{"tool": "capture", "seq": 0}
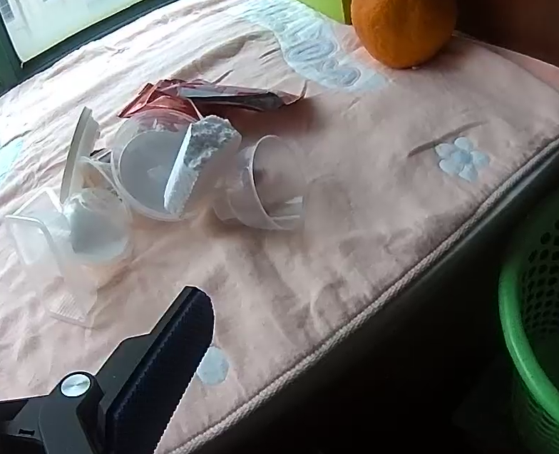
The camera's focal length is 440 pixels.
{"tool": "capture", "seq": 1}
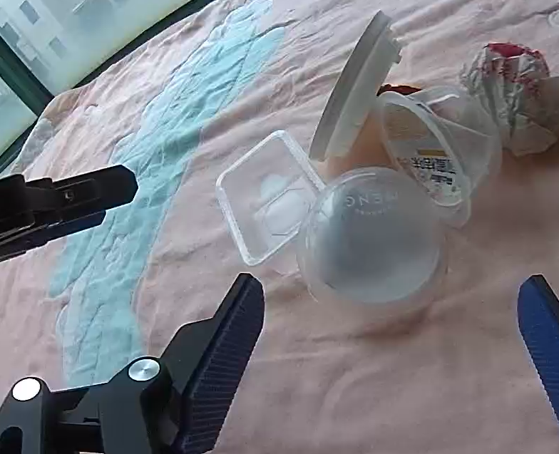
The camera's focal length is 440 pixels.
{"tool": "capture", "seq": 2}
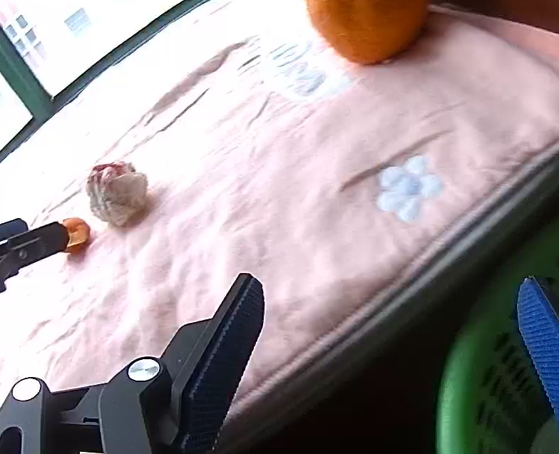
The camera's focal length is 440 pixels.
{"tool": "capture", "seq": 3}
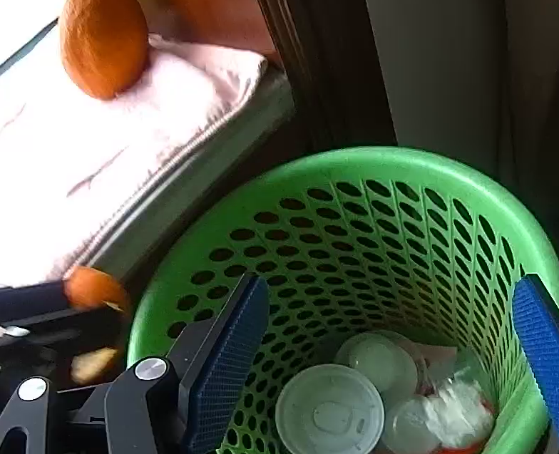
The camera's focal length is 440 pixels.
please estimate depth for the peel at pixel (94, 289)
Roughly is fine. 182 mm
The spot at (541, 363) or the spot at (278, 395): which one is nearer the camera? the spot at (541, 363)
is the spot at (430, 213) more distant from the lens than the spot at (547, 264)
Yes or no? yes
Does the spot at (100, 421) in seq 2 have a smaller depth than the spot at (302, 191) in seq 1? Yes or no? yes
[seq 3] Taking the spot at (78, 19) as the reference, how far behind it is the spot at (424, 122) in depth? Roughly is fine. 120 mm
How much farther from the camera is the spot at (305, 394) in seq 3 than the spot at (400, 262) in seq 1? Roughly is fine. 189 mm
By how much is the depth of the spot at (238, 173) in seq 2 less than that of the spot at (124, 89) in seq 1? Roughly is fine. 301 mm
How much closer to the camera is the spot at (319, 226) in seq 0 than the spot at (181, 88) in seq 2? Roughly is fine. 195 mm
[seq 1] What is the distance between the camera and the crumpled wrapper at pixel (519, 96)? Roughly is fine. 168 mm
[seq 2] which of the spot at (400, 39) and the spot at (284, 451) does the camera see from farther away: the spot at (400, 39)
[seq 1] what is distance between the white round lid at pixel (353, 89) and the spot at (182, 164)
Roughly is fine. 221 mm
